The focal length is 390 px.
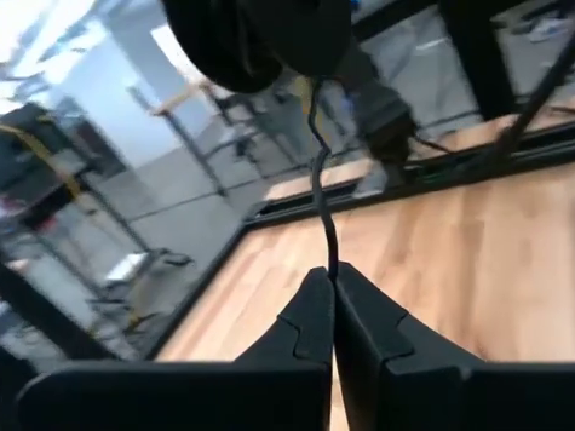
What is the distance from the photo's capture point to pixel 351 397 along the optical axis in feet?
0.28

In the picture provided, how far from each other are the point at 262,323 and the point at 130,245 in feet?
10.69

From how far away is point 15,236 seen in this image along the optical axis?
2.61 m

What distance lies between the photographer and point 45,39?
4.71 meters

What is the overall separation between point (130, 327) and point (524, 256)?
8.517ft

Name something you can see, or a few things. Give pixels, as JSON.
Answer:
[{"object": "thin wire", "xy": [331, 246]}, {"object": "disc", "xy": [257, 41]}]

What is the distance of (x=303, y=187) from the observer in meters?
0.87

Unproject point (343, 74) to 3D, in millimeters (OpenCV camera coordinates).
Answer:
(80, -202, 561)

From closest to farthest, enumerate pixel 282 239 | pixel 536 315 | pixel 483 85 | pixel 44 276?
pixel 536 315
pixel 282 239
pixel 483 85
pixel 44 276

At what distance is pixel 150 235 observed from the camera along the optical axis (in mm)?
3910

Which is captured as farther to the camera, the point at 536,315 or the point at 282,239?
the point at 282,239

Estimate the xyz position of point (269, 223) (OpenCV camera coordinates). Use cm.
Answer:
(-3.7, 1.6, 80.9)

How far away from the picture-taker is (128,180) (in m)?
5.33

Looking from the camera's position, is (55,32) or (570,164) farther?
(55,32)

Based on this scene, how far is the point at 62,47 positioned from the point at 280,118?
346.4 centimetres

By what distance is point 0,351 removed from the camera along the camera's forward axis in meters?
2.10

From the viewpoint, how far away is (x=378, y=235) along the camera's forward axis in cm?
58.4

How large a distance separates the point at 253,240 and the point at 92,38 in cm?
528.4
